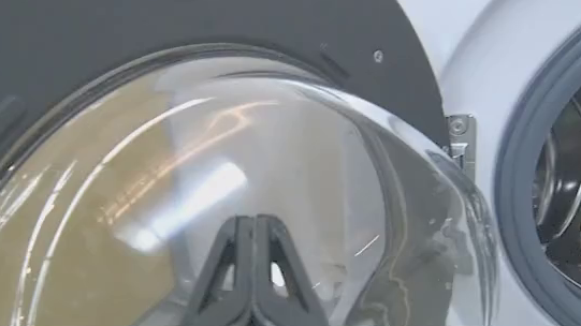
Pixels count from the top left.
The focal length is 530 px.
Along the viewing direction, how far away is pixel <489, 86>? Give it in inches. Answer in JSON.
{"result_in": 17.4}

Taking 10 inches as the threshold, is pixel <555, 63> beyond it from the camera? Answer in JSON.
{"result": true}

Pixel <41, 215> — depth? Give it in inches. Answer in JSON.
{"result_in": 7.0}

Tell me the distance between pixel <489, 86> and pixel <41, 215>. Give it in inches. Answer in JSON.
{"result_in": 14.6}

